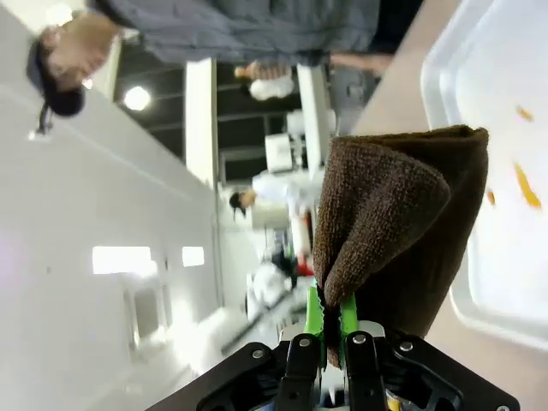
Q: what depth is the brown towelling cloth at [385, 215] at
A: 0.11 metres
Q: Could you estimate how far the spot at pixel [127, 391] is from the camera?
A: 2.32 metres
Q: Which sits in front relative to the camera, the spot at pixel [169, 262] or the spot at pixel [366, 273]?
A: the spot at pixel [366, 273]
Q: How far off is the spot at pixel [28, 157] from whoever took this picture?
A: 1.54 metres
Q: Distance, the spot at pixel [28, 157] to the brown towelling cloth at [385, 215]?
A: 2.15 metres
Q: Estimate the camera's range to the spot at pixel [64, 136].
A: 1.92 metres
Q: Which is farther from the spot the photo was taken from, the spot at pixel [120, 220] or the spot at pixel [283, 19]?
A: the spot at pixel [120, 220]
